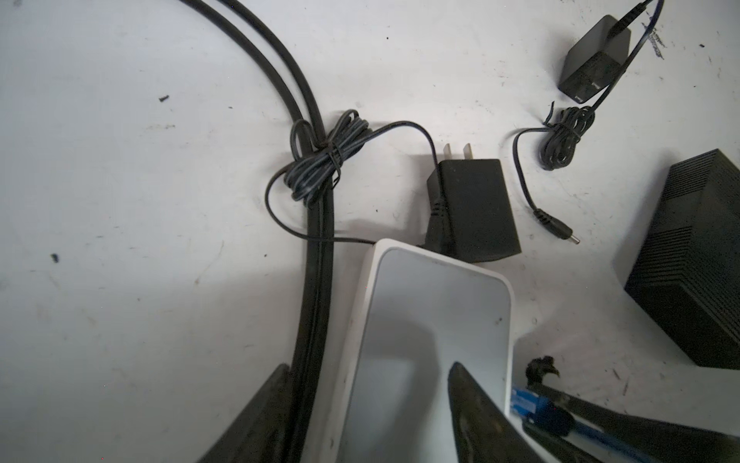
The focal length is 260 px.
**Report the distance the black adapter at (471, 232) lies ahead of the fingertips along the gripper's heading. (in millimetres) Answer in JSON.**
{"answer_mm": 50}

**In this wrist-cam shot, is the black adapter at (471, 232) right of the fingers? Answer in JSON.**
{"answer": true}

